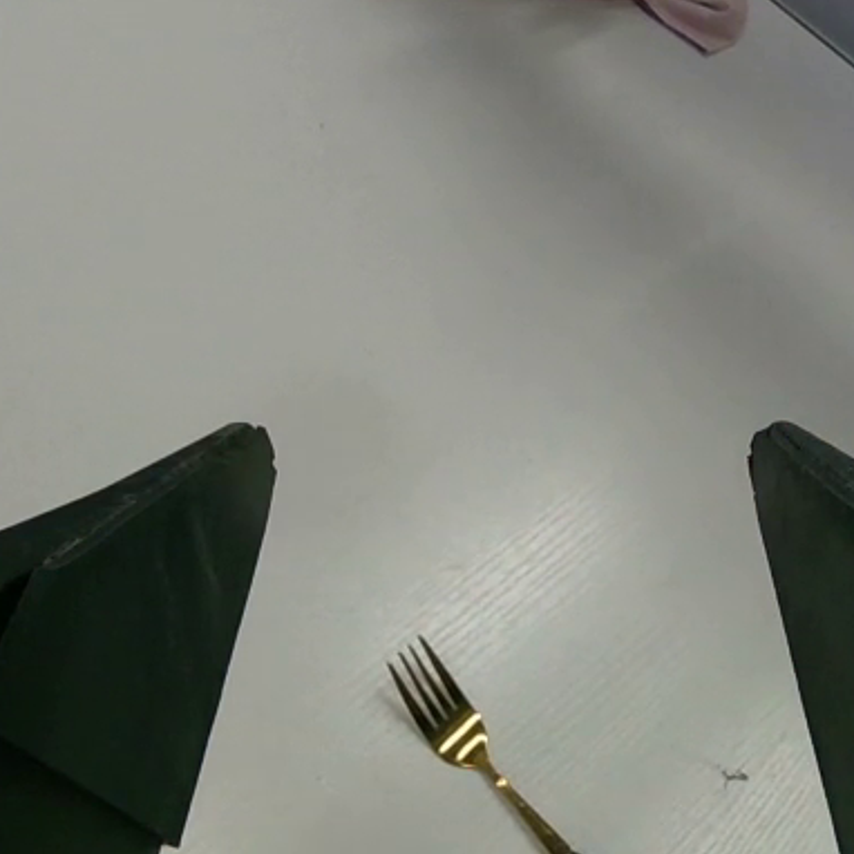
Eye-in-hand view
Prompt: The fork near (437,703) sideways from the fingers: how far? (Unit: metres) Use a full sentence.
Response: Seen from the wrist camera, the fork near (437,703) is offset from the fingertips by 0.041 metres to the left.

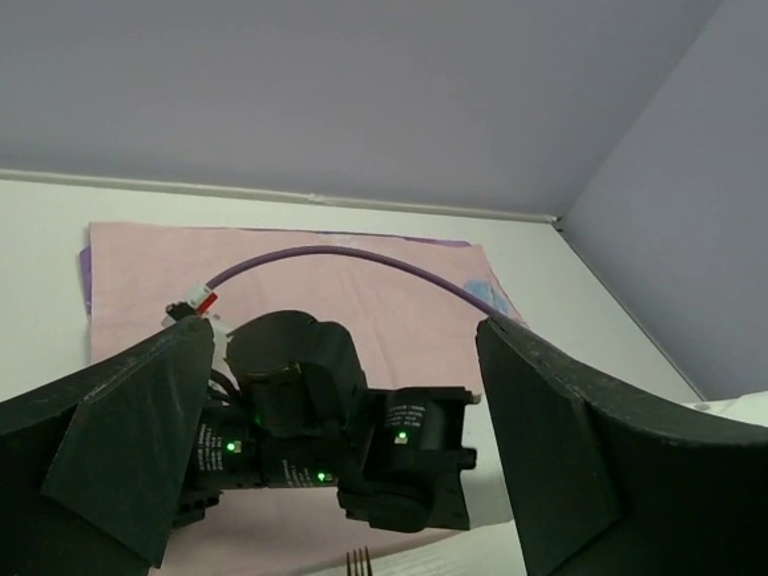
Prompt: The fork near (359,556) sideways from the fingers: how far? (Unit: metres) Use a full sentence.
Response: Seen from the wrist camera, the fork near (359,556) is offset from the fingertips by 0.001 metres to the right.

